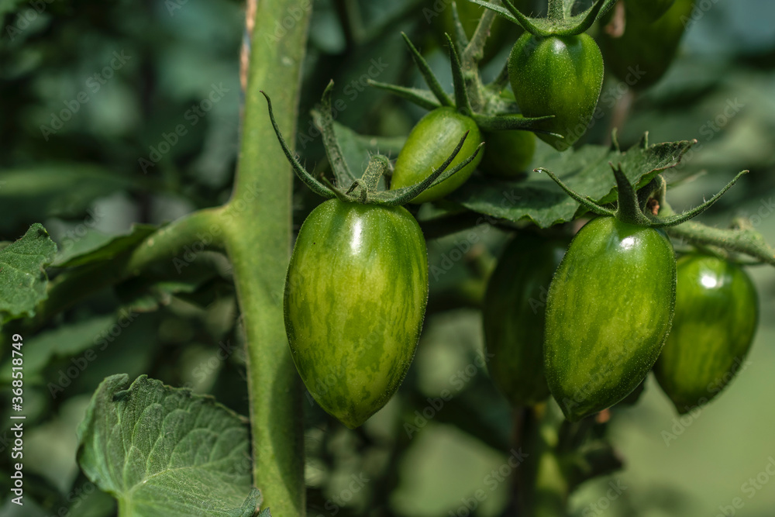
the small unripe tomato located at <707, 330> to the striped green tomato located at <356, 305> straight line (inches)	3
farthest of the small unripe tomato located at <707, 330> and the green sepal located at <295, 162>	small unripe tomato
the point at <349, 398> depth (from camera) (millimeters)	206
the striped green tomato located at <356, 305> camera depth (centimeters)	20
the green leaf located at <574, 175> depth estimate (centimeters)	25
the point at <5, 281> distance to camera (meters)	0.23
